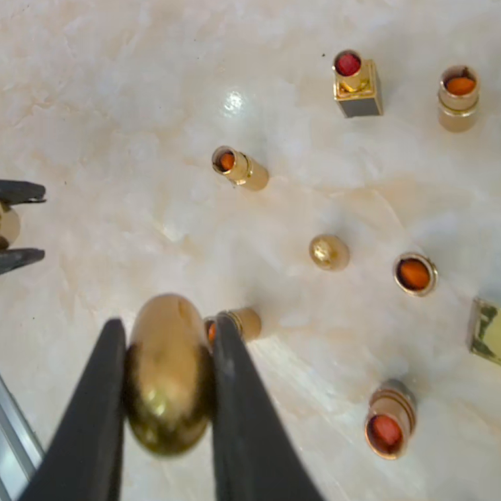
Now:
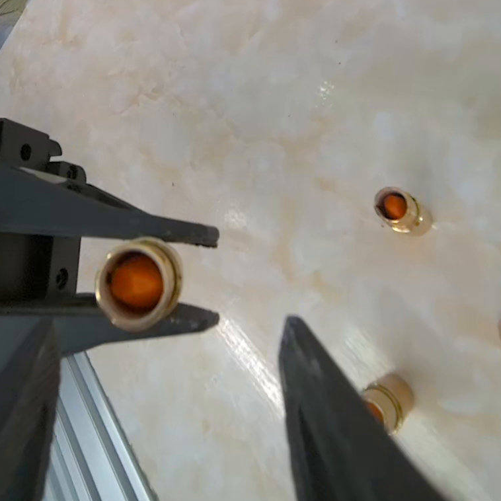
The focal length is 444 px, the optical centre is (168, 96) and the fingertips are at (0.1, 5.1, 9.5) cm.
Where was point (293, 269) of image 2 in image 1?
[167, 238]
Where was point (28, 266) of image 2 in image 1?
out of view
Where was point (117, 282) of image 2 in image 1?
out of view
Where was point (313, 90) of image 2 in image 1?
[178, 83]
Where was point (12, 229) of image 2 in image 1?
out of view
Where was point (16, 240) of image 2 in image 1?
out of view
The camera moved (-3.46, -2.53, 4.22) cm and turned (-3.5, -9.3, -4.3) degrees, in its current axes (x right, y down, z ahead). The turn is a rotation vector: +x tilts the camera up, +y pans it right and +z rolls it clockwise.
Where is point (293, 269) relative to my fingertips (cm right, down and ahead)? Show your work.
Match in image 1: (167, 238)
Lens distortion: small
With the camera's turn undone = (167, 238) rotated by (3.5, 9.3, 4.3) degrees = (229, 212)
Shift in x = 229 - 293 = -64 px
Pixels from centre = 229 - 168 = 61 px
Depth = (focal length * move right - pixels from centre * move ahead) / shift = (444 * (-3.46) - 61 * 4.22) / (-64) = (-1536.24 - 257.42) / (-64) = -1793.66 / (-64) = 28.0 cm
Right of the camera: about 7.9 cm
Down from the camera: about 10.3 cm
From the fingertips = (right, down, depth) - fingertips = (7.9, 10.3, 28.0) - (0.1, 5.1, 9.5) = (7.8, 5.2, 18.5) cm
Between the fingers? no
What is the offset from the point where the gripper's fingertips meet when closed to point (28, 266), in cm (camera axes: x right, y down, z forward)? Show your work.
Match in image 1: out of view, so can't triangulate
Depth by eye: about 16.5 cm
Right of the camera: about -5.2 cm
Down from the camera: about 5.9 cm
From the fingertips = (right, down, depth) - fingertips = (-5.2, 5.9, 16.5) - (0.1, 5.1, 9.5) = (-5.3, 0.8, 7.0) cm
Between the fingers? no
